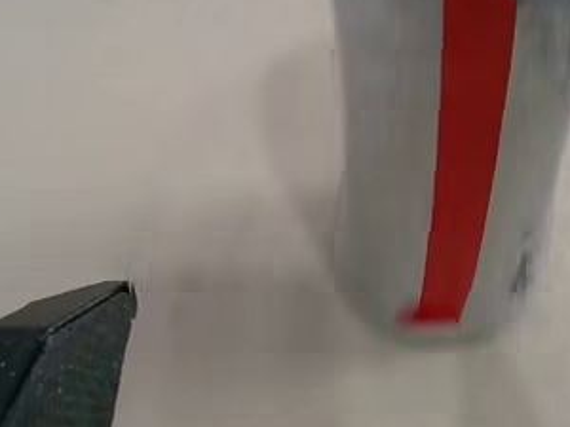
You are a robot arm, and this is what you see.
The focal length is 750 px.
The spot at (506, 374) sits 16.5 cm from the camera.
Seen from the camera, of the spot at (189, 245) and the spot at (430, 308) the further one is the spot at (189, 245).
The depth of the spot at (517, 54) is 11.6 cm.
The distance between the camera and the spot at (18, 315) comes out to 8.5 cm.
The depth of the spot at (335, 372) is 17.1 cm.
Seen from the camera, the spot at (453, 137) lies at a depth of 13.0 cm.
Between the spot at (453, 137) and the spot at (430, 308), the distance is 5.0 cm.
